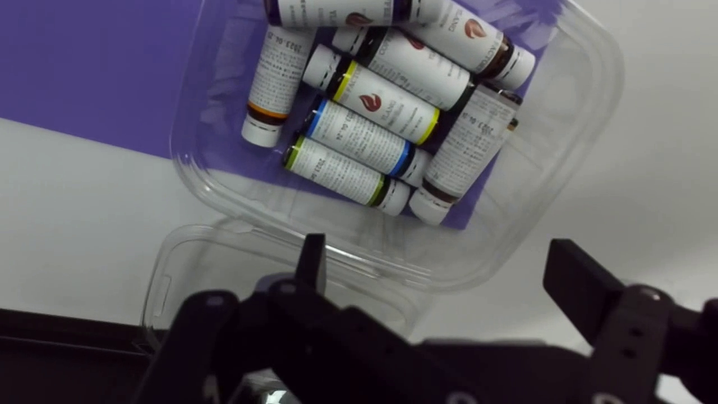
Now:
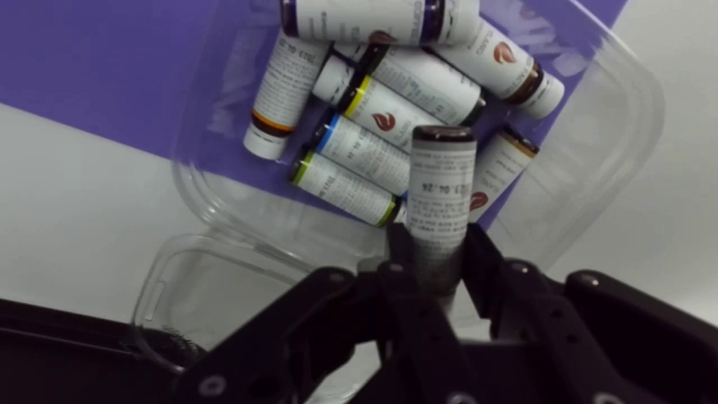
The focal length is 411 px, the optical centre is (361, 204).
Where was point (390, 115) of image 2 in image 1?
[376, 96]
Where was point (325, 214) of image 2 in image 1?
[321, 199]
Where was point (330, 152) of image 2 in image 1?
[319, 135]
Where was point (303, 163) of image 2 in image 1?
[294, 147]
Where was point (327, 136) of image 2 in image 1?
[316, 120]
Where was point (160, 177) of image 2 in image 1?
[162, 173]
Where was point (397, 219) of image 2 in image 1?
[386, 197]
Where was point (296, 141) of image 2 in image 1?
[289, 128]
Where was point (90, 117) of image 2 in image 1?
[94, 120]
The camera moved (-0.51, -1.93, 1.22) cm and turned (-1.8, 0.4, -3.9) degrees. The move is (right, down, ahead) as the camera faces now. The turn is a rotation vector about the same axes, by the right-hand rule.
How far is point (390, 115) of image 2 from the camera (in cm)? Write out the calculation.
In image 1: (376, 96)
Lens distortion: small
With the camera's turn undone = (376, 96) rotated by (1.8, -0.4, 3.9) degrees = (381, 83)
Disparity in y = 83 - 115 = -32 px
Pixels from centre = 83 - 204 = -121 px
Depth = (focal length * move down - pixels from centre * move ahead) / disparity = (411 * (-1.93) - (-121) * 1.22) / (-32) = (-793.23 - (-147.62)) / (-32) = -645.61 / (-32) = 20.2 cm
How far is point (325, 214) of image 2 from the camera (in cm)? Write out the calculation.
In image 1: (321, 199)
Lens distortion: small
With the camera's turn undone = (321, 199) rotated by (1.8, -0.4, 3.9) degrees = (319, 183)
Disparity in y = 183 - 214 = -31 px
Pixels from centre = 183 - 204 = -21 px
Depth = (focal length * move down - pixels from centre * move ahead) / disparity = (411 * (-1.93) - (-21) * 1.22) / (-31) = (-793.23 - (-25.62)) / (-31) = -767.61 / (-31) = 24.8 cm
